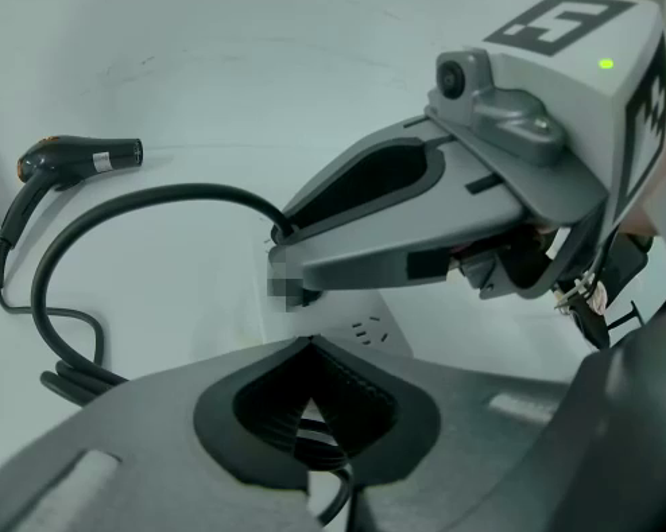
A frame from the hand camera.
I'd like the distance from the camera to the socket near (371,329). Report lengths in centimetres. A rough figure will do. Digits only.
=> 14
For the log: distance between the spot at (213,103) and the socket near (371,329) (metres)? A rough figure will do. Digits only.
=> 0.44
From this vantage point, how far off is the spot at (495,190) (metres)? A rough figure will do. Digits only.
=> 0.07
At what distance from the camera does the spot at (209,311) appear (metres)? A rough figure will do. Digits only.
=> 0.14
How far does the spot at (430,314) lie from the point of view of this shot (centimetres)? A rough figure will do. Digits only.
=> 19
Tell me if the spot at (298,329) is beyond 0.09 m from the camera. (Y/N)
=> Y.
